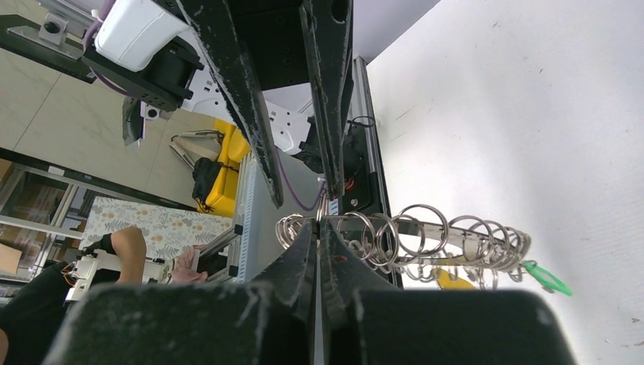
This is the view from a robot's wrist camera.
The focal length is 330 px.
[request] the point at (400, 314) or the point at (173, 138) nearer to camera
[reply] the point at (400, 314)
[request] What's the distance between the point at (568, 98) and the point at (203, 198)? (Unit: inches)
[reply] 101.0 inches
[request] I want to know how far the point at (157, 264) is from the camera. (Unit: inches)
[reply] 42.2 inches
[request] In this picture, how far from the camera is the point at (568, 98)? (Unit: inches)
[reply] 15.4 inches
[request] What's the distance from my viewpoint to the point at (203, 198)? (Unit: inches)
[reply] 103.2 inches
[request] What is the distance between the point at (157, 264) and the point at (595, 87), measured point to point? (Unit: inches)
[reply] 45.9 inches
